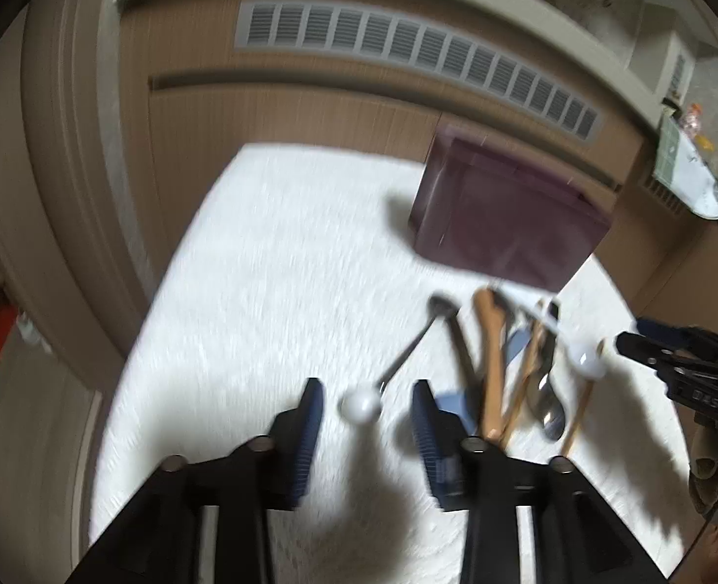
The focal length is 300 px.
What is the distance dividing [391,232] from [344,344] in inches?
5.41

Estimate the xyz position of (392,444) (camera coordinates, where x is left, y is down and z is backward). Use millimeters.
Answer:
(-18, 82, -148)

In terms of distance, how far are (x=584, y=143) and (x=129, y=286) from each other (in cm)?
85.8

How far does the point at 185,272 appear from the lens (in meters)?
0.20

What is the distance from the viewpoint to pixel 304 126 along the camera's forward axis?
379mm

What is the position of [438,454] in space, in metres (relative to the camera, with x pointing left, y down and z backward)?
(-0.021, 0.044, -0.071)

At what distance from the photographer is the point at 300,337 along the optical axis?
0.18 m

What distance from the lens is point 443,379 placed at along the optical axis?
18.3 centimetres

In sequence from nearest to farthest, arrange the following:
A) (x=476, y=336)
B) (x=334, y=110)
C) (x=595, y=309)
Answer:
(x=476, y=336) → (x=595, y=309) → (x=334, y=110)

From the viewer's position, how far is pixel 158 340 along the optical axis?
15.9 centimetres

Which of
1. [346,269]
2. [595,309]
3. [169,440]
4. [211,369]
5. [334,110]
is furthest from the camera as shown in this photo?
[334,110]

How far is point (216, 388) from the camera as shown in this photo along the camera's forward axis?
0.489 ft

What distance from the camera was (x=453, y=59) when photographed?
12.08 inches

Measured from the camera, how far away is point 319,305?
0.676 ft

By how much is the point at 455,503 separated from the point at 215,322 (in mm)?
169

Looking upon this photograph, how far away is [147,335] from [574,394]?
318mm

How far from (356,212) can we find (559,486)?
28.3 cm

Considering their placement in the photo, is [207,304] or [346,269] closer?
[207,304]

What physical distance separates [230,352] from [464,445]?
0.14m

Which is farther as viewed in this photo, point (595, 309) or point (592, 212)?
point (595, 309)

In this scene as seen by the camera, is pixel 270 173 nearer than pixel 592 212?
No

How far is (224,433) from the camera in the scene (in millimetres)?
133

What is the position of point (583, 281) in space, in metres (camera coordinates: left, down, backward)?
(-0.293, -0.018, -0.318)
